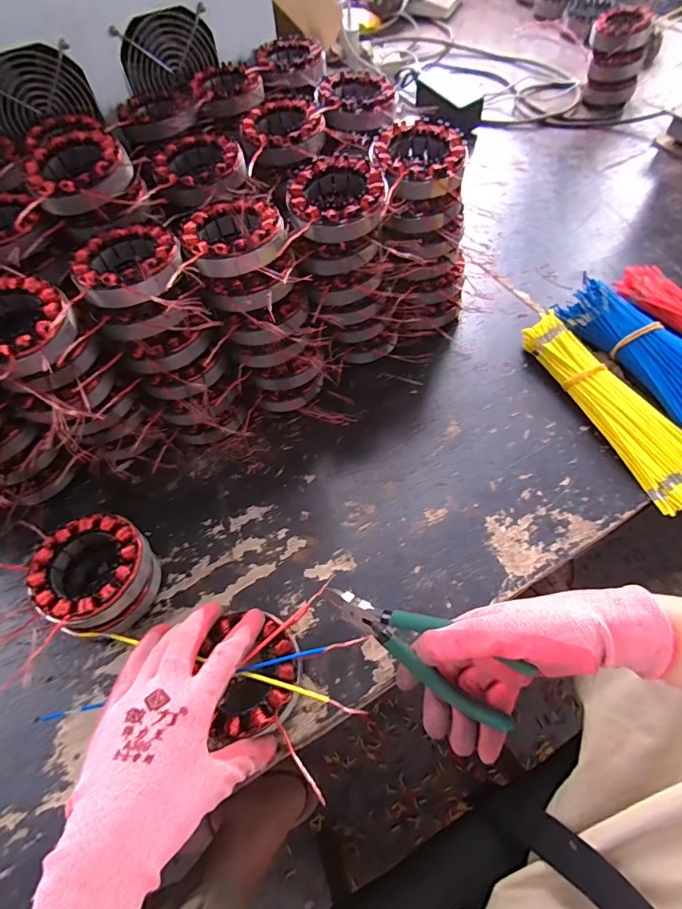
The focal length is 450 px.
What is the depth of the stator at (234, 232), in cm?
38.8
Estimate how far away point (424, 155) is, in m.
0.402
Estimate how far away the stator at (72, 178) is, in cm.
40.0
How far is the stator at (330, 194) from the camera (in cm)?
40.0
